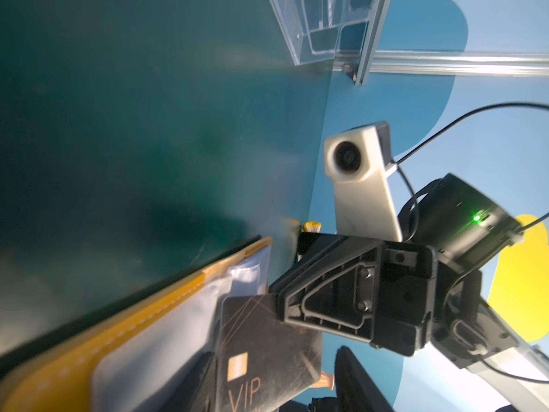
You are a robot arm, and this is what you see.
- Please tell me whether the card holder located at (x=135, y=321) or the VIP credit card located at (x=261, y=356) is farther from the camera.
- The VIP credit card is further.
- If I'm looking through this camera, how far away is the point at (x=346, y=140)? A rough figure will do.
- The point at (x=346, y=140) sits about 154 millimeters away.
- In this picture, how far from the camera is the point at (x=462, y=31)? A rough figure will do.
- Close to 575 millimeters.
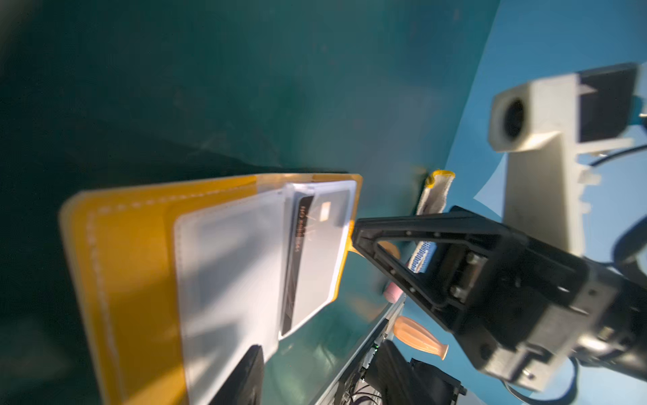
- Please tell me whether the point at (x=66, y=390) or the card located at (x=301, y=241) is farther from the camera.
- The card located at (x=301, y=241) is further.
- If I'm looking through this camera, how far away is the point at (x=305, y=277)? A rough figure will do.
- The point at (x=305, y=277) sits about 145 millimeters away.
- In this picture, how far from the camera is the point at (x=120, y=374)? A rough figure will do.
- Close to 71 millimeters.
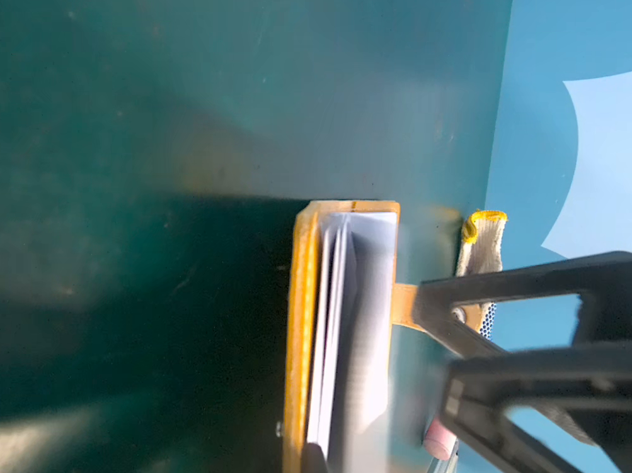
- Please tell me whether the point at (x=105, y=267) or the cover located at (x=300, y=308) is farther from the camera.
- The cover located at (x=300, y=308) is further.
- If I'm looking through this camera, how far away is the point at (x=49, y=254)? A rough figure will do.
- The point at (x=49, y=254) sits about 67 millimeters away.
- In this picture, how far from the camera is the point at (x=518, y=141)? A rough figure will do.
- Close to 631 millimeters.
